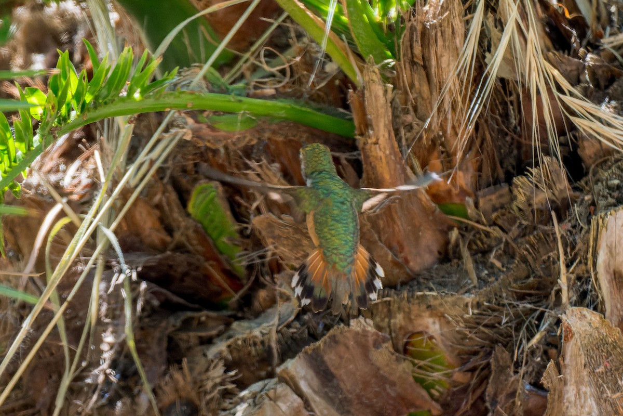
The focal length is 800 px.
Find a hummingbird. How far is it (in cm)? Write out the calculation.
Pixel: (333, 232)
Edge pixels: (310, 144), (355, 309)
Span in the image = √((355 - 310)² + (309 - 144)²) = 171 px
Real span ≈ 7.0 cm
Depth = focal length × real span / span in the image = 800 × 7.0 / 171 = 32.7 cm
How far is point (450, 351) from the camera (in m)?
0.329
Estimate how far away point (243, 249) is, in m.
0.362
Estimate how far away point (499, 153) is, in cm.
35.5
